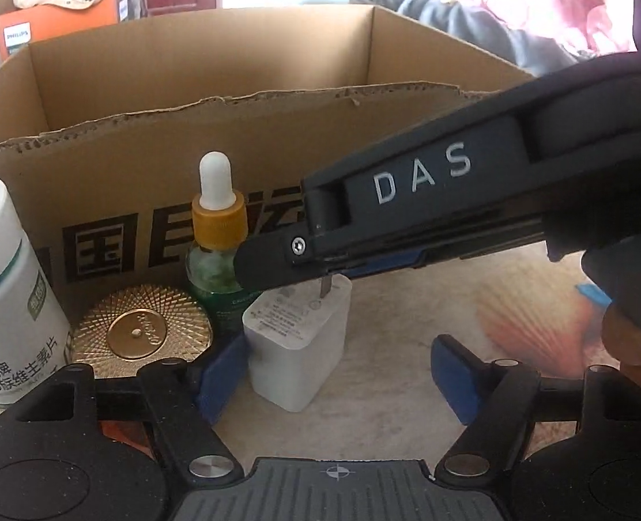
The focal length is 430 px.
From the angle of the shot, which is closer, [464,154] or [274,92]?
[464,154]

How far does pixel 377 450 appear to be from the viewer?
6.41 inches

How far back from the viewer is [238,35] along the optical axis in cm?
31.4

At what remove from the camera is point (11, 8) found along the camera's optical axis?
2.886 ft

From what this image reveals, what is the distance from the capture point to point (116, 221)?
0.158 m

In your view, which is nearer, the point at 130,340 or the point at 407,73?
the point at 130,340

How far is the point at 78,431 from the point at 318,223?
0.066 meters

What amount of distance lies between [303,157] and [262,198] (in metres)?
0.024

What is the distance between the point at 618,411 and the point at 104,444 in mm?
100

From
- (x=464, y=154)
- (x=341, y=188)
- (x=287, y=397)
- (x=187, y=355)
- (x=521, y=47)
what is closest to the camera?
(x=464, y=154)

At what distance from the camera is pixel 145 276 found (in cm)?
18.2

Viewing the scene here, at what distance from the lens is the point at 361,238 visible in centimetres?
8.8

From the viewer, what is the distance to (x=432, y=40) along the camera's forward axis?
10.84 inches

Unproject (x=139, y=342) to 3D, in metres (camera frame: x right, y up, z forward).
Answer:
(-0.066, -0.030, 0.146)

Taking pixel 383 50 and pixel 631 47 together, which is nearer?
pixel 383 50

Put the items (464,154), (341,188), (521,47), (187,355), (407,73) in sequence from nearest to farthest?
(464,154)
(341,188)
(187,355)
(407,73)
(521,47)

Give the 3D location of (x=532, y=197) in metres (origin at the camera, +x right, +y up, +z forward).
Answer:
(0.037, 0.011, 0.068)

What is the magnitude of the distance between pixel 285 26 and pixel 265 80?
5.1cm

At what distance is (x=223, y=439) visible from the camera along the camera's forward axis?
16.4cm

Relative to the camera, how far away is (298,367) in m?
0.153

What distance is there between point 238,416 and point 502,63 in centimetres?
23.4

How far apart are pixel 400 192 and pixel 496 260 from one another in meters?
0.199

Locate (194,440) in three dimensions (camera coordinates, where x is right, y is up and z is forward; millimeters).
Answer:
(-23, -32, 71)
